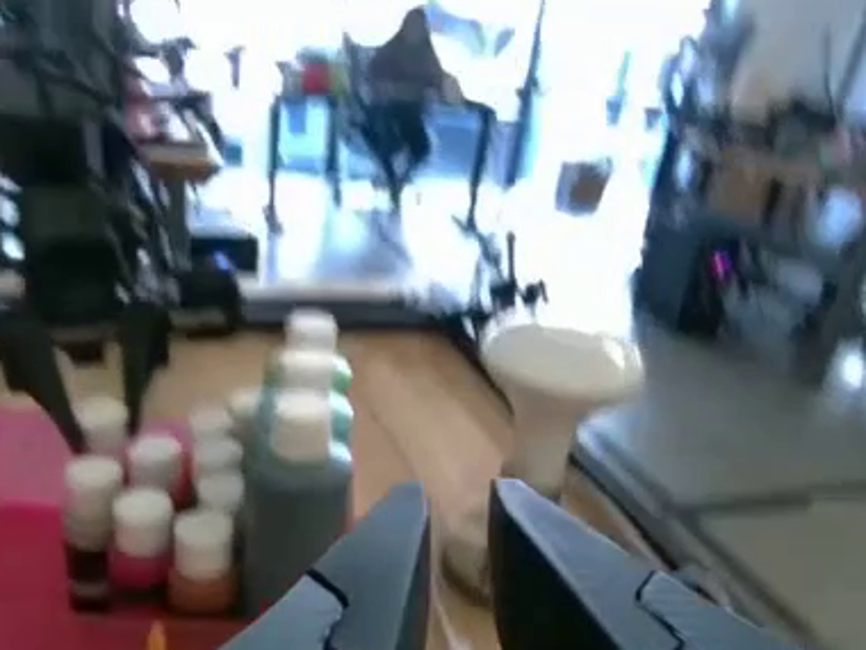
Is a gripper opening of 1.1 centimetres too small to fit around the white cap @ (206, 525)? Answer in JSON. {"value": true}
Should the white cap @ (206, 525) be slid right or left to be centred horizontally, assuming the camera doesn't move? Answer in JSON. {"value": "right"}
